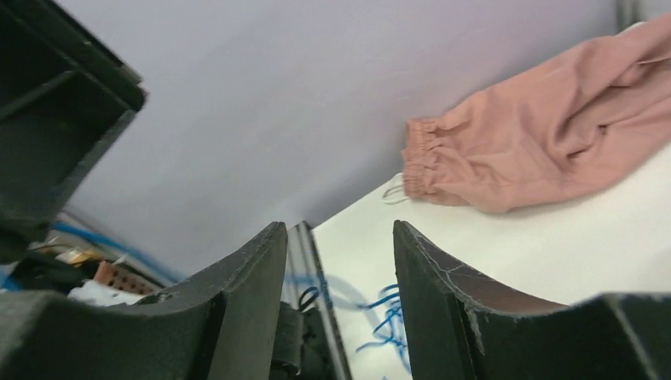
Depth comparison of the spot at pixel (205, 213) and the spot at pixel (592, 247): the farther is the spot at pixel (205, 213).
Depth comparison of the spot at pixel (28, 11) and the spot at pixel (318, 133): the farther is the spot at pixel (318, 133).
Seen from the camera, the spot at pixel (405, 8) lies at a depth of 58 centimetres.
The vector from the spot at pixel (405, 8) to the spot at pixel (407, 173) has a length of 26 centimetres.
